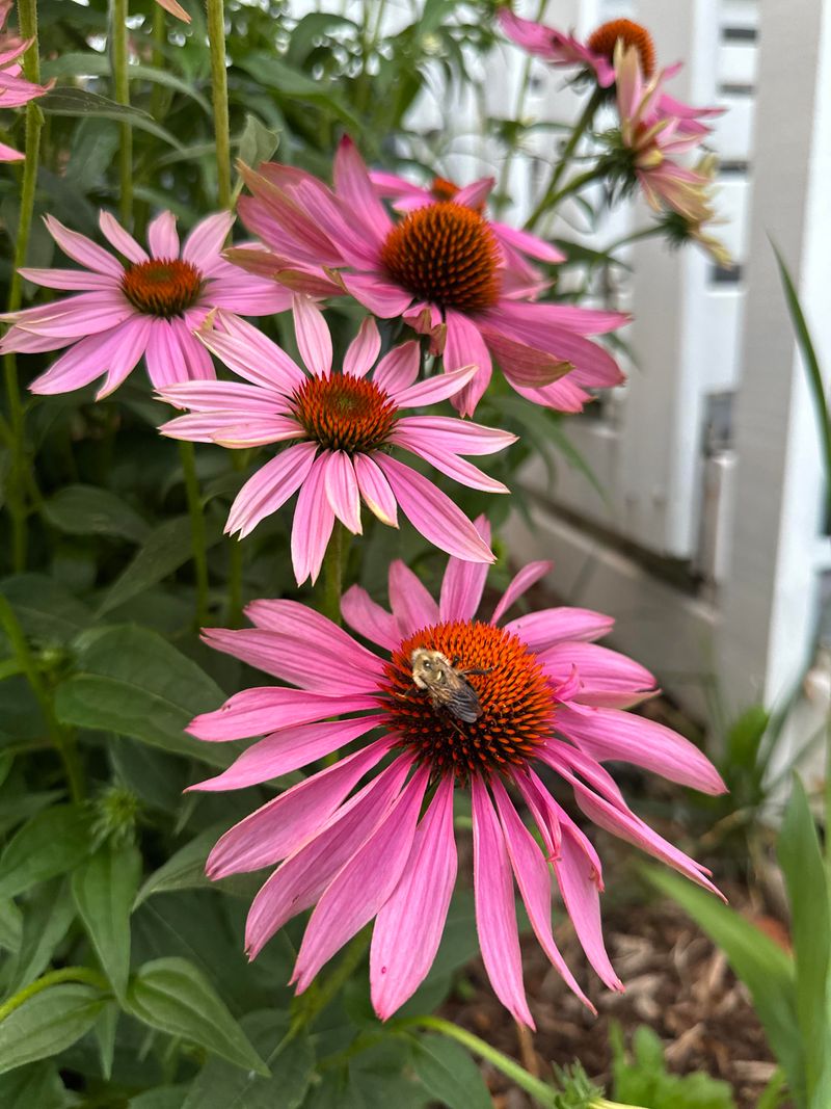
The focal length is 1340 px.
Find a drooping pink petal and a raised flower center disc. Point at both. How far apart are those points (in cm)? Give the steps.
Drooping pink petal: at (496, 906), depth ≈ 25.5 cm
Raised flower center disc: at (496, 694), depth ≈ 27.2 cm
Gap in the image plane ≈ 3.9 cm
Depth gap = 27.2 - 25.5 = 1.7 cm
Total distance = √(gap in the image plane² + depth gap²) = √(3.9² + 1.7²) = 4.3 cm
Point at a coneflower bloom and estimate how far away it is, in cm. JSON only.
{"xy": [428, 766], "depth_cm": 27.2}
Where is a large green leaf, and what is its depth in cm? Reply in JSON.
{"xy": [139, 691], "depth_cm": 29.6}
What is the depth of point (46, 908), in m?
0.316
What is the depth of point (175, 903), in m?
0.335
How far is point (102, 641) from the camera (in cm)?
30.4
